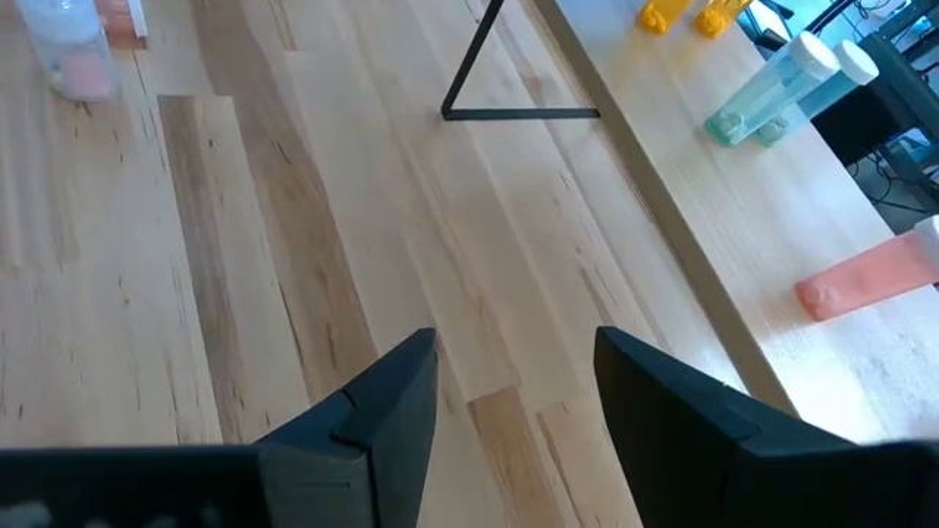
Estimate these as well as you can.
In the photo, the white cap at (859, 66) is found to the right of the gripper.
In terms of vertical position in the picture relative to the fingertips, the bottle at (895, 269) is further up.
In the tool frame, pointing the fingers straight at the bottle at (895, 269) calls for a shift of 7.8 inches to the right and 1.1 inches down.
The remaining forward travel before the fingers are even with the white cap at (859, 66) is 7.0 inches.
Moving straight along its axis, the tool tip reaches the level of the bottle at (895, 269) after 4.9 inches.
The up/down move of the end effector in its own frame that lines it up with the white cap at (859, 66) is 2.6 inches up.
